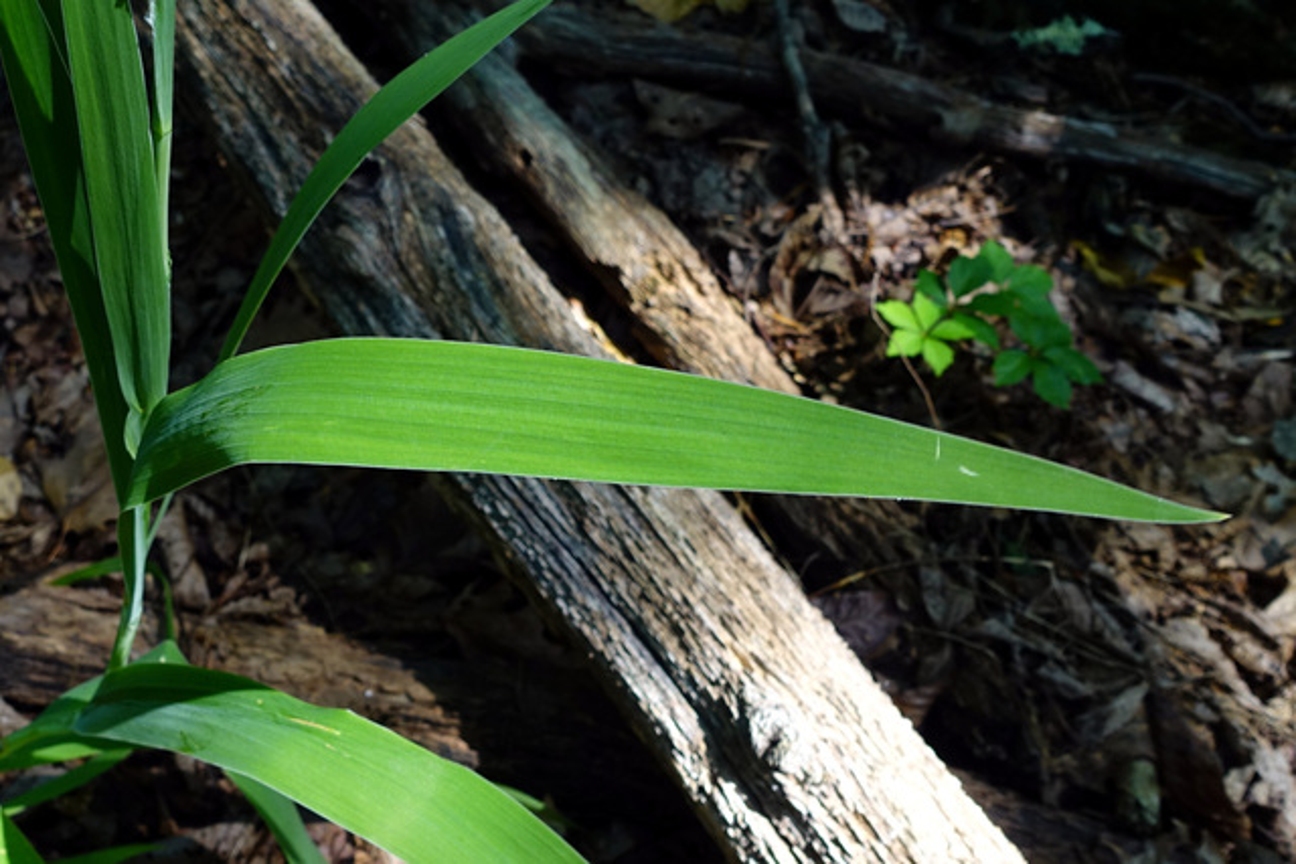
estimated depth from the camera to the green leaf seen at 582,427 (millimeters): 194
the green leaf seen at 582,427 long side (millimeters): 185
